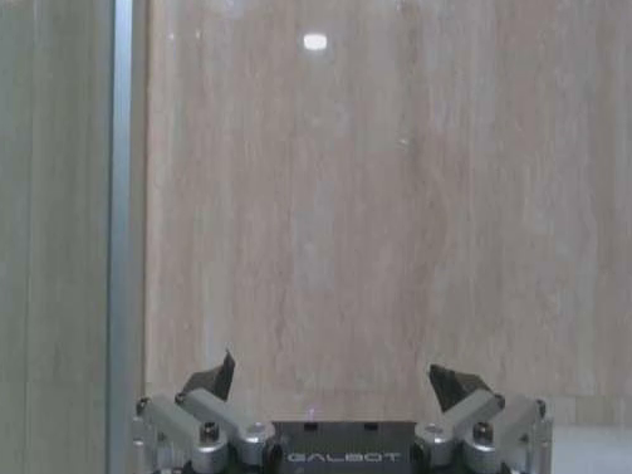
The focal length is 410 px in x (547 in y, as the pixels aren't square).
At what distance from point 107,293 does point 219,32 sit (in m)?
0.299

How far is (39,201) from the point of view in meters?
0.535

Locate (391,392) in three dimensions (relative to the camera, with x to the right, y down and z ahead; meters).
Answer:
(0.096, 0.151, 0.517)

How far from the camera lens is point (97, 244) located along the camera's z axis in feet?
1.726

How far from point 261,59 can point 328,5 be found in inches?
4.14

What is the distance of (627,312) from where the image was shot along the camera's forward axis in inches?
20.15

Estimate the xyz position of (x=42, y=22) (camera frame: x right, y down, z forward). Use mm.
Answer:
(-373, -219, 552)

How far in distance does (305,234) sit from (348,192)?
0.069 meters

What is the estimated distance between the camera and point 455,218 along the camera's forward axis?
0.526 metres

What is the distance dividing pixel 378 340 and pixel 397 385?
50 mm

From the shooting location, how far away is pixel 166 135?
555 millimetres

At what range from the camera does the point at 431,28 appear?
54.1cm

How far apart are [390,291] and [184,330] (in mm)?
275

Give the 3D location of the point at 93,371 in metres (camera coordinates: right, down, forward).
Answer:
(-0.282, 0.128, 0.507)

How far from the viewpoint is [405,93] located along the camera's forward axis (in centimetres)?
53.8

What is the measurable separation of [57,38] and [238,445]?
0.608m

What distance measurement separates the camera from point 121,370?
50.4 cm

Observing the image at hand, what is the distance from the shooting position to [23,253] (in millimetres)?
531
